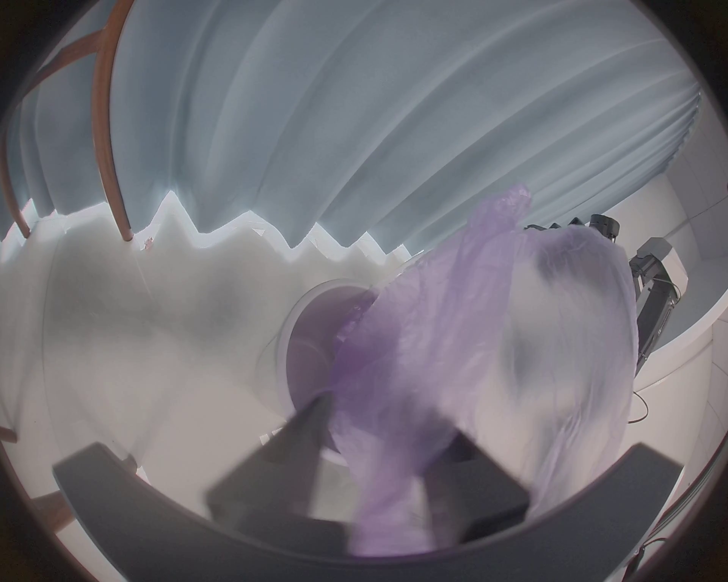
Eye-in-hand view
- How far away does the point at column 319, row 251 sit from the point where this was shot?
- 0.584 meters
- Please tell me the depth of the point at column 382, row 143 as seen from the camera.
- 0.357 meters
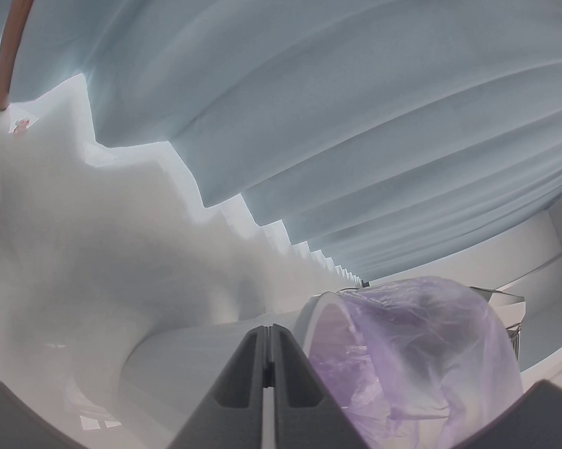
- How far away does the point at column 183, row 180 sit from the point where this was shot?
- 0.368 meters
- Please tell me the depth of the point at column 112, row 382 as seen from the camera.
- 0.146 meters
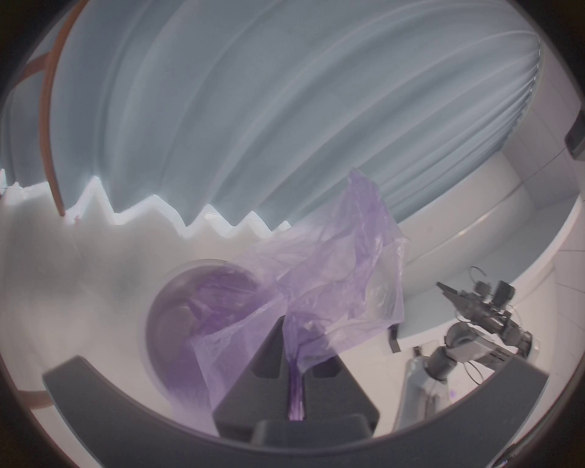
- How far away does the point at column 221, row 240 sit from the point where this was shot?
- 0.551 meters
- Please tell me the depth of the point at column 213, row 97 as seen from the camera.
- 0.214 meters
